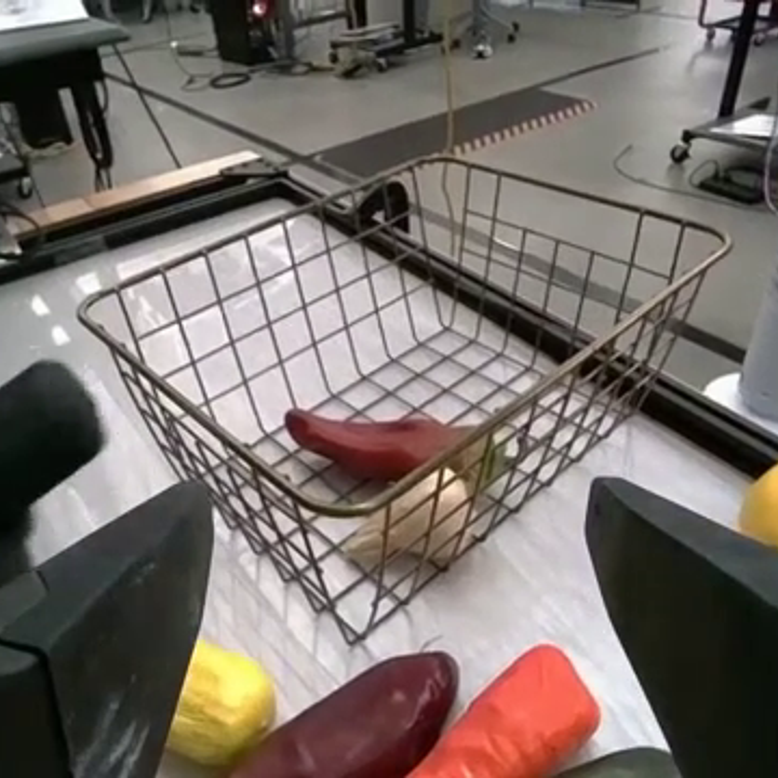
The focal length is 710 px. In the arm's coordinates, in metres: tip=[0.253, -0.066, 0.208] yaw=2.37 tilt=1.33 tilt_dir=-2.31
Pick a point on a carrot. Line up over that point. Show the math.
Carrot: pixel (530, 720)
Spot straight below the gripper: below the picture
Offset right in the picture ≈ 0.045 m
Offset up in the picture ≈ 0.072 m
Picture right, in the arm's axes = (cos(yaw), sin(yaw)) = (cos(2.37), sin(2.37)) = (-0.717, 0.697)
Picture up, in the arm's axes = (-sin(yaw), cos(yaw)) = (-0.697, -0.717)
Move = offset right × picture right + offset up × picture up = 0.045 × (-0.717, 0.697) + 0.072 × (-0.697, -0.717) = (-0.082, -0.020) m
Goal = tip + move = (0.253, -0.066) + (-0.082, -0.020) = (0.171, -0.086) m
Length of the move = √((-0.082)² + (-0.020)²) = 0.084 m
Lined up before the move (within 0.02 m)? 0.084 ≥ 0.02, so no
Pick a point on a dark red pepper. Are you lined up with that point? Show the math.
Dark red pepper: pixel (366, 733)
Spot straight below the gripper: below the picture
Offset right in the picture ≈ -0.020 m
Offset up in the picture ≈ 0.072 m
Picture right, in the arm's axes = (cos(yaw), sin(yaw)) = (cos(2.37), sin(2.37)) = (-0.717, 0.697)
Picture up, in the arm's axes = (-sin(yaw), cos(yaw)) = (-0.697, -0.717)
Move = offset right × picture right + offset up × picture up = -0.020 × (-0.717, 0.697) + 0.072 × (-0.697, -0.717) = (-0.036, -0.066) m
Goal = tip + move = (0.253, -0.066) + (-0.036, -0.066) = (0.217, -0.132) m
Length of the move = √((-0.036)² + (-0.066)²) = 0.075 m
Lined up (within 0.02 m)? 0.075 ≥ 0.02, so no
